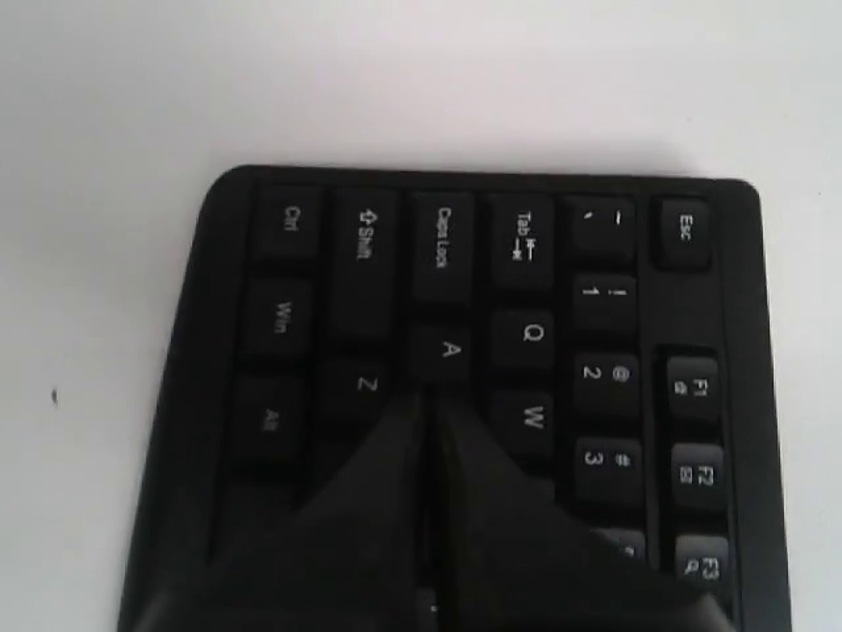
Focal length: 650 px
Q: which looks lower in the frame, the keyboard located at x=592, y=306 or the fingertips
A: the fingertips
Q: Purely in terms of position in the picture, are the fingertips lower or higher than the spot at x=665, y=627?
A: higher
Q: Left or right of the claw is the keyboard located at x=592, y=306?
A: right
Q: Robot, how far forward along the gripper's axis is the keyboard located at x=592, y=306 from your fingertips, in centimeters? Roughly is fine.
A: 4
